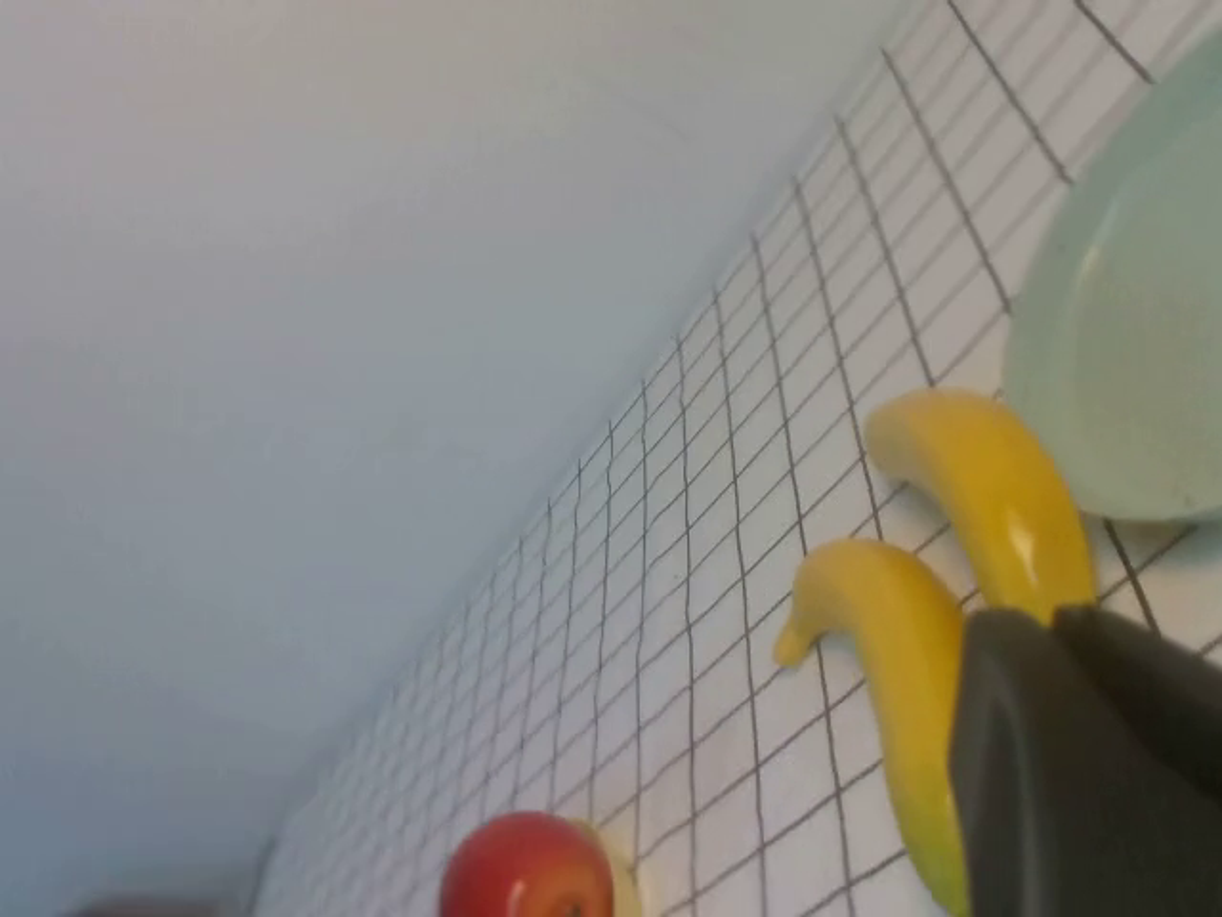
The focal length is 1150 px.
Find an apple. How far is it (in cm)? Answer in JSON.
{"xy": [527, 864], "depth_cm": 53.7}
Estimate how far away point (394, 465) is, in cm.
98.8
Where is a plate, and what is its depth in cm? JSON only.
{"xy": [1114, 348], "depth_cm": 43.8}
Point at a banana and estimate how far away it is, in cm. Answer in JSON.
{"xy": [948, 440], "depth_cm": 41.5}
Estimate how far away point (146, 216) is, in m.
0.826
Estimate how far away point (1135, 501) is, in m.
0.388
